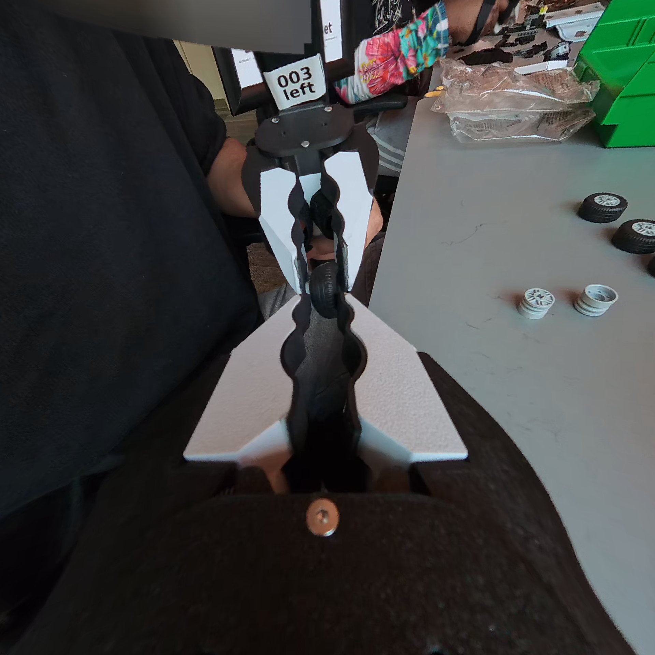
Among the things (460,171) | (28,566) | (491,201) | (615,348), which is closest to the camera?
(615,348)

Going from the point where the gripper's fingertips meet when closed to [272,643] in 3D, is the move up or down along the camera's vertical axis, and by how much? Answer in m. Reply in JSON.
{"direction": "down", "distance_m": 0.058}

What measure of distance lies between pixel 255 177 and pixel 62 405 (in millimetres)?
199

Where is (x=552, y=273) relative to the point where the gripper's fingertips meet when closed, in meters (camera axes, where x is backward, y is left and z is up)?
(-0.070, -0.183, 0.029)

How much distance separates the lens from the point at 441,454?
0.064 metres

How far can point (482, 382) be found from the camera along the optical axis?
0.580 ft

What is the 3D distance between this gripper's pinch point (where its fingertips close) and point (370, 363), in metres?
0.069

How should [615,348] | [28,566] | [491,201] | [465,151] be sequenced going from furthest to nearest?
[465,151] → [491,201] → [28,566] → [615,348]

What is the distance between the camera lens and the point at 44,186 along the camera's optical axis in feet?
0.566

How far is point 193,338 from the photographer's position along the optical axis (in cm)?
26.8

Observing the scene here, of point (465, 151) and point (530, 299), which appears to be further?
point (465, 151)

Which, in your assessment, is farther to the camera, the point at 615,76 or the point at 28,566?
the point at 615,76

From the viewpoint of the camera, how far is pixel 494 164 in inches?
13.31

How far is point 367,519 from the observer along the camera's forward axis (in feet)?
0.161

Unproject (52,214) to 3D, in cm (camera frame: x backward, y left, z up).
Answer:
(-17.5, 17.5, 7.2)

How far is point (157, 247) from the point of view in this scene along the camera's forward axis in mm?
239

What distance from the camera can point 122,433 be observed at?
0.722ft

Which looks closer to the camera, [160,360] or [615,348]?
[615,348]

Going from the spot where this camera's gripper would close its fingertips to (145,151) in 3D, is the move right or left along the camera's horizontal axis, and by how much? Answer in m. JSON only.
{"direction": "left", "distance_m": 0.153}

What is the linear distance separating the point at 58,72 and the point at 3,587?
0.351 metres

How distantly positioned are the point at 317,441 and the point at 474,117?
47.6 cm

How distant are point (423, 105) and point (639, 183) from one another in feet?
1.227

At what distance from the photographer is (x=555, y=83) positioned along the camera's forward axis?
1.158 ft

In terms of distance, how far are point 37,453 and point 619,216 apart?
48.8 cm

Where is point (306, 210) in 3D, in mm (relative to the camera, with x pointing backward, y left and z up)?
(-211, 16, 90)

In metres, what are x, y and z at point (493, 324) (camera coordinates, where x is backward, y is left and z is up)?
(-0.202, -0.122, 0.002)

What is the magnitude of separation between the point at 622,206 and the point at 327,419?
308 mm
